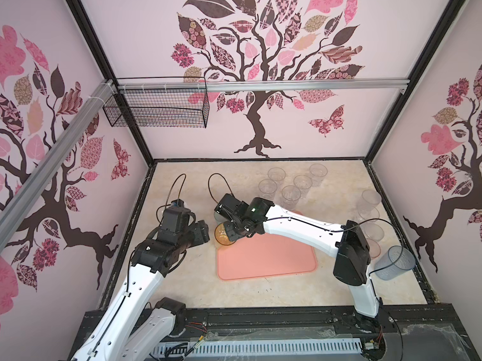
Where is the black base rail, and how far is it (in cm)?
(408, 323), 76.6 cm
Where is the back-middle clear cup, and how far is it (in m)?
(303, 182), 1.091 m
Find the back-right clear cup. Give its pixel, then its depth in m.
(317, 171), 1.127 m
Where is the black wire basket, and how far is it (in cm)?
(134, 102), 95.8 cm
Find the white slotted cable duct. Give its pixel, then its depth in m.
(342, 344), 0.724 m
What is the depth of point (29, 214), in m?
0.590
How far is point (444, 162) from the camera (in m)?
0.805
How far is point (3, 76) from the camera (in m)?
0.525
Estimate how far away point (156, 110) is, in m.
1.231
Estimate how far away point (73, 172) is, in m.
0.738
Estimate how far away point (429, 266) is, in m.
0.891
